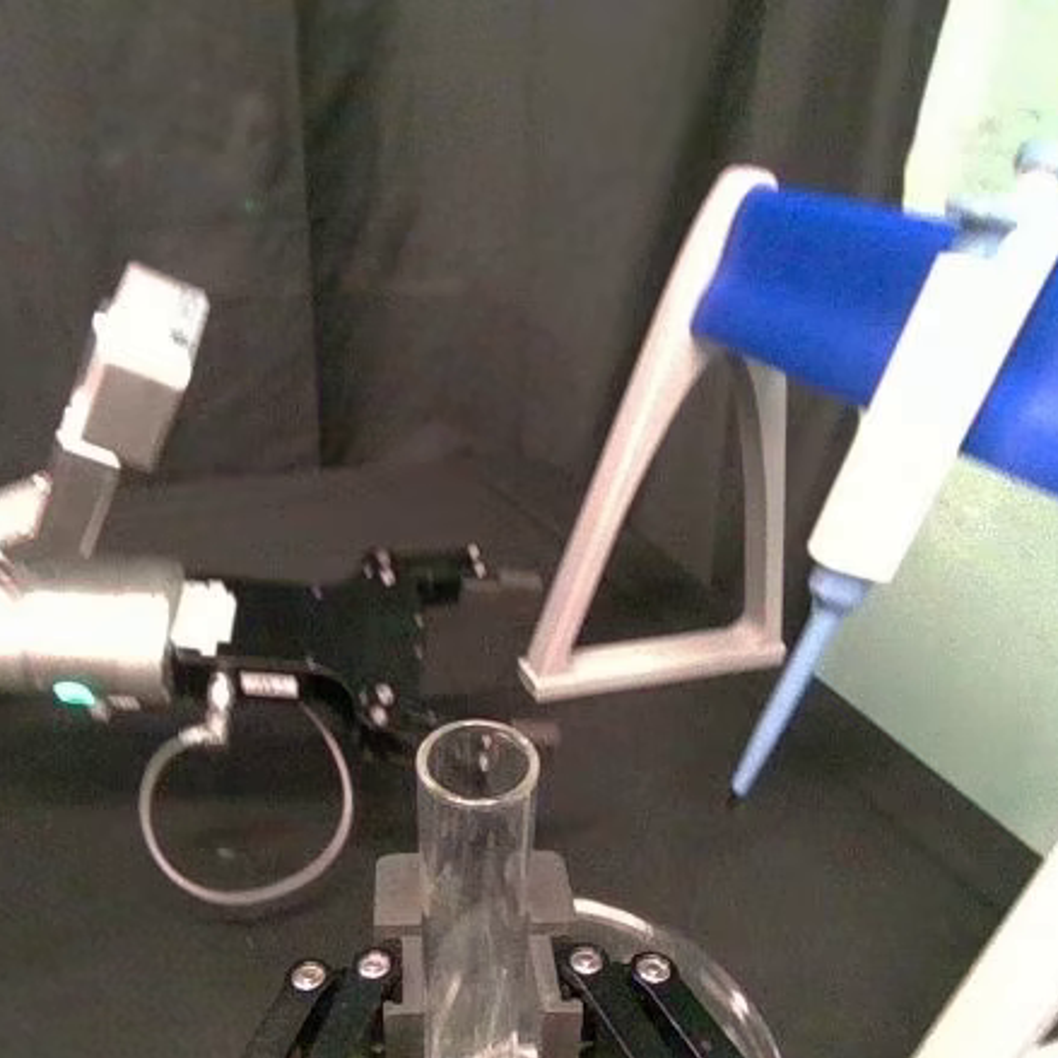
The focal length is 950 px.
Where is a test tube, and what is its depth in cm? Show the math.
Location: (478, 770)
Opposite edges: (422, 898), (526, 898)
Size in pixels = 526 - 422 = 104 px
Actual size ≈ 1.5 cm
Distance from the camera = focal length × actual size / size in pixels = 950 × 1.5 / 104 = 13.7 cm
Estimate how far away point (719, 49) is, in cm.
71.3
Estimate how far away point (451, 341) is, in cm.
79.8
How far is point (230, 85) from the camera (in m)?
0.65
